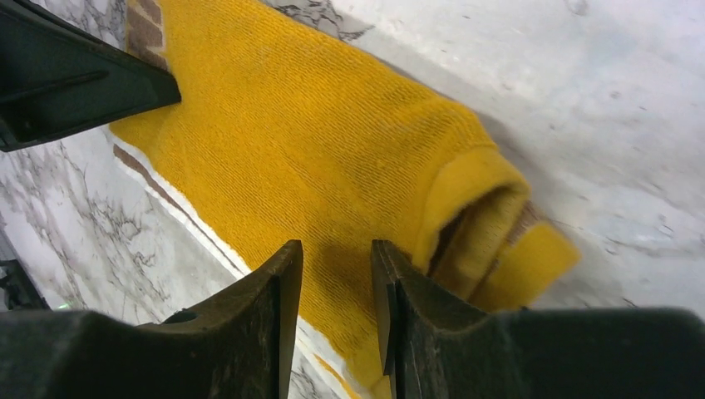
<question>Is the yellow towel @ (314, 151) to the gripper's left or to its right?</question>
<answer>From what I can see, left.</answer>
